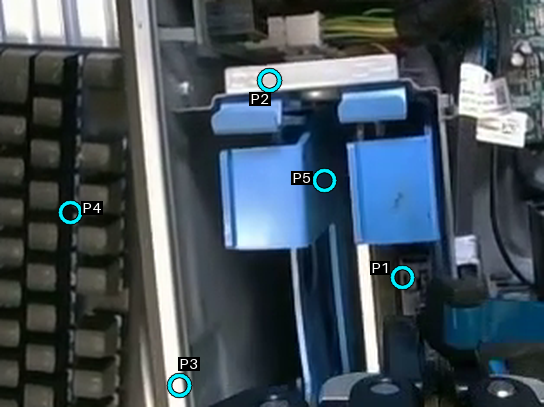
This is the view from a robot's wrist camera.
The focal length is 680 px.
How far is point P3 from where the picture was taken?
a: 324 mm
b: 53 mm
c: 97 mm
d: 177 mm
d
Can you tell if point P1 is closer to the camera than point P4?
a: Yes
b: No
a
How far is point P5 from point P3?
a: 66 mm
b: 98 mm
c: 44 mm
a
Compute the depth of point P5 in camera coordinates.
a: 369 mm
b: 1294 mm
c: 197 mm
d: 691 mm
c
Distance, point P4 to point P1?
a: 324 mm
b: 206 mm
b
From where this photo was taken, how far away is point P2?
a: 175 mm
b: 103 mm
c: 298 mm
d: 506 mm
a
